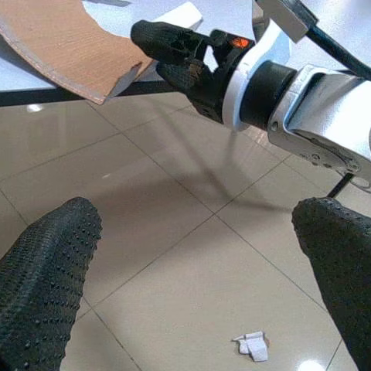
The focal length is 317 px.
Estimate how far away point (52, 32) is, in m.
0.30
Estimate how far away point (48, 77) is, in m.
0.27
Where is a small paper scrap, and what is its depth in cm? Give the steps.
Location: (252, 345)
Edge pixels: (238, 350), (267, 345)
Size in the image = √((267 - 238)² + (350 - 345)²) = 29 px
Physical size ≈ 7.5 cm
Depth = focal length · physical size / size in the image = 317 · 7.5 / 29 = 82.0 cm
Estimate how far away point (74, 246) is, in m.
0.08
